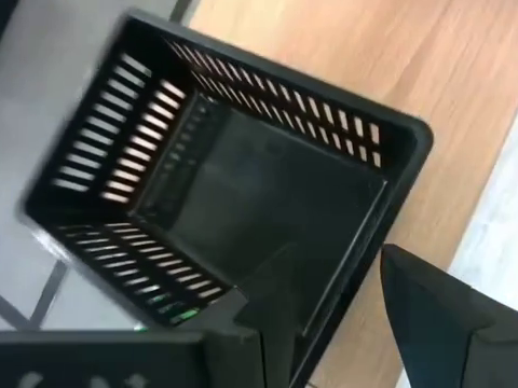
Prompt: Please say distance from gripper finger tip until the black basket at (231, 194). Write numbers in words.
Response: Two hundred fifty-nine millimetres.

